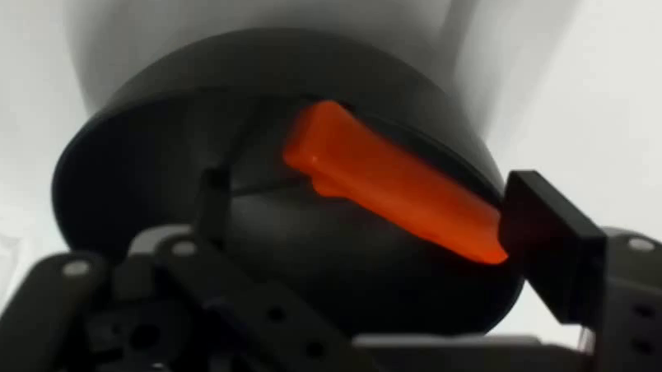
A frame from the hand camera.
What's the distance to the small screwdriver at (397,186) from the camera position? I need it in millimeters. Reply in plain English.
The estimated depth of the small screwdriver at (397,186) from the camera is 181 millimeters.
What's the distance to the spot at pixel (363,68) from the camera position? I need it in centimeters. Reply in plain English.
The spot at pixel (363,68) is at a depth of 18.6 centimeters.
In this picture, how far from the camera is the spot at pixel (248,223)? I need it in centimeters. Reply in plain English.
The spot at pixel (248,223) lies at roughly 31.3 centimeters from the camera.
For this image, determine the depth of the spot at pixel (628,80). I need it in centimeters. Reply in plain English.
The range from the camera to the spot at pixel (628,80) is 22.9 centimeters.
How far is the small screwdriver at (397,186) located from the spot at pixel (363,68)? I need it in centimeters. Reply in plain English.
In the real scene, the small screwdriver at (397,186) and the spot at pixel (363,68) are separated by 3.8 centimeters, point to point.
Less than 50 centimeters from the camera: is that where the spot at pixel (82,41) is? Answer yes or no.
Yes
